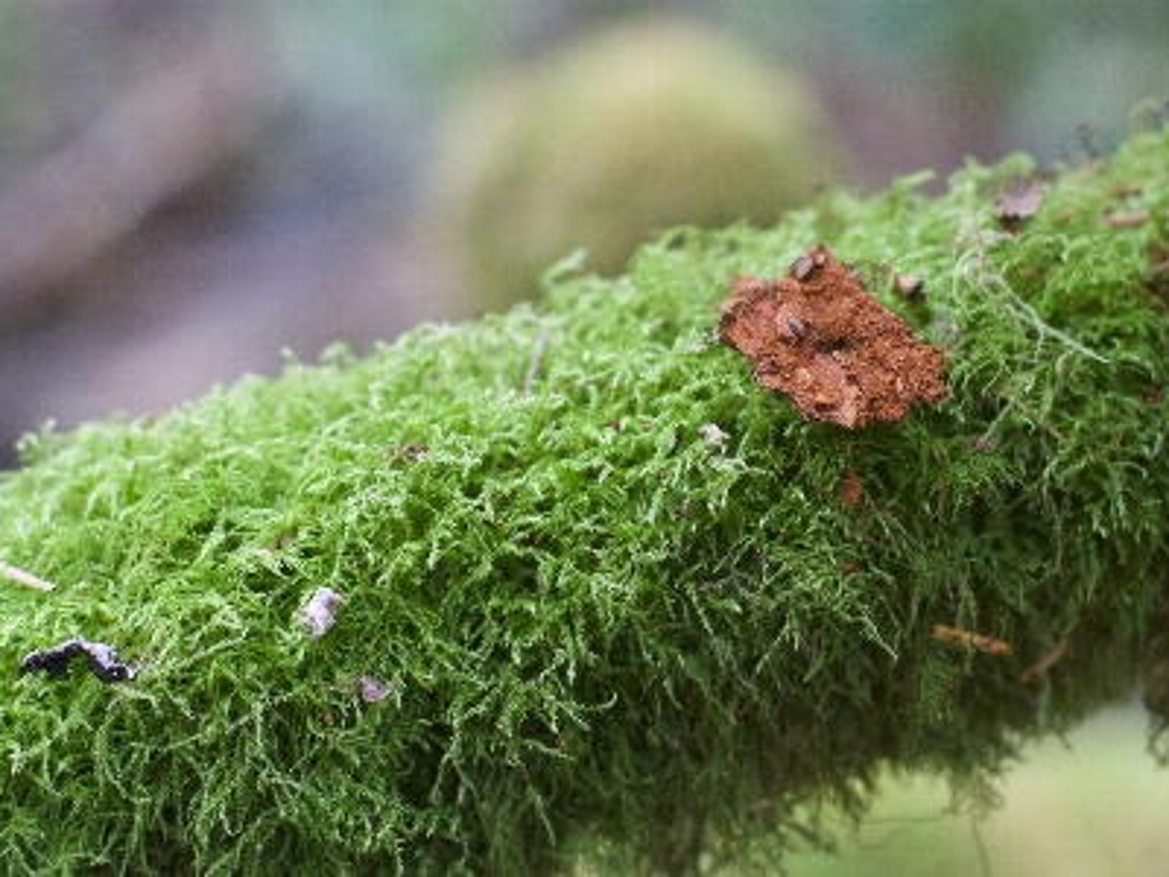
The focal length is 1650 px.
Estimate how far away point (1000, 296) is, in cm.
21.9
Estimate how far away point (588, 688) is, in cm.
20.2
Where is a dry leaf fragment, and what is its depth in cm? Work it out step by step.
Location: (831, 346)
Endpoints: (732, 290), (942, 399)
Size in pixels = sqrt((942 - 732)^2 + (399 - 290)^2) = 237 px
Real size ≈ 3.0 cm
Distance from the camera = focal length * real size / size in pixels = 1650 * 3.0 / 237 = 20.9 cm
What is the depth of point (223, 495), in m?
0.21
